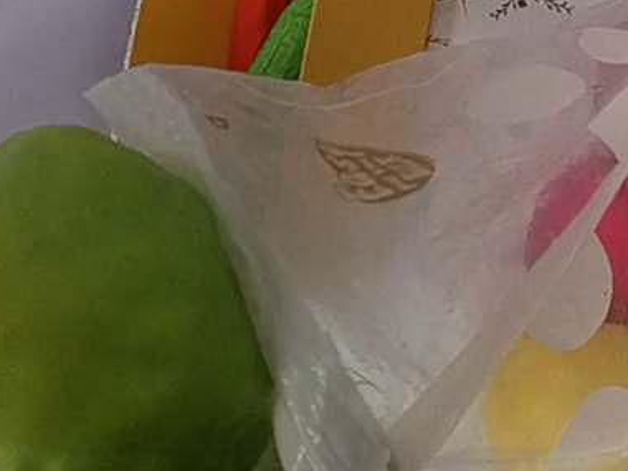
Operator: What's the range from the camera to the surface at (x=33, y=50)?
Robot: 0.660 m.
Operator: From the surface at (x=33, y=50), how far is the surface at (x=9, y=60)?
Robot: 0.037 m.
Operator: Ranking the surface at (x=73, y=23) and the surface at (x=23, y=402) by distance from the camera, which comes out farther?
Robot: The surface at (x=73, y=23).
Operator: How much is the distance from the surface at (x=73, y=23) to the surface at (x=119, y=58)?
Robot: 0.088 m.
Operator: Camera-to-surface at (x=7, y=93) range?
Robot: 0.656 m.
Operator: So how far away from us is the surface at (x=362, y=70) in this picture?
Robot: 0.302 m.
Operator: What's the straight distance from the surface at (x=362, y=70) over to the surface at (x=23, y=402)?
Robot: 0.263 m.
